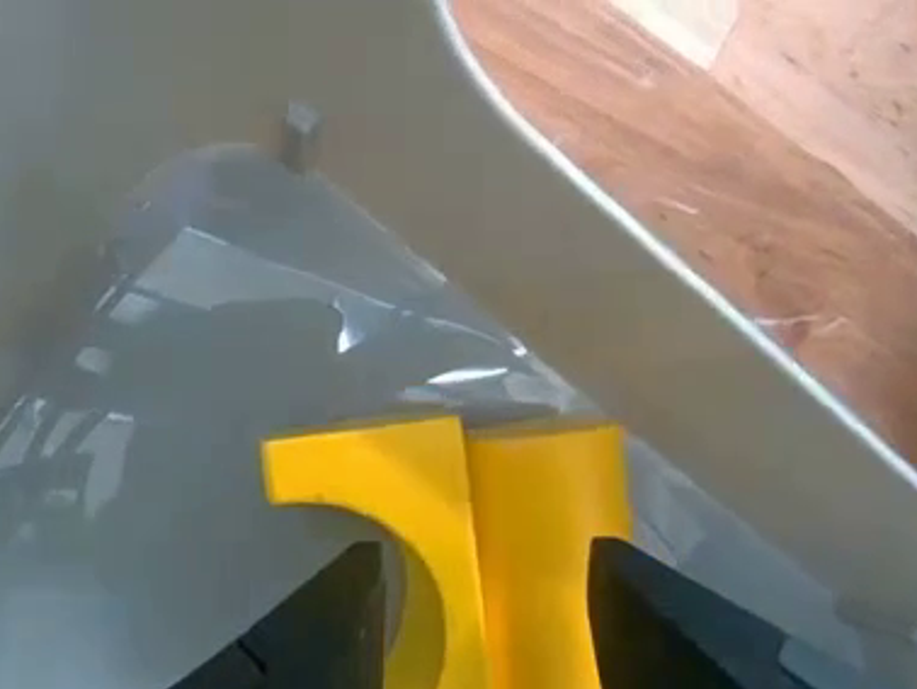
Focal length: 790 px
Input: Measured only along the gripper's pointing direction, how far away from the fingertips is the yellow curved block @ x=382, y=469? A rough figure will do.
Output: Roughly 14 mm
Input: In tool terms, how much left/right and up/down until the tool tip points at the yellow curved block @ x=382, y=469? A rough figure will do.
Output: Left 16 mm, then up 9 mm
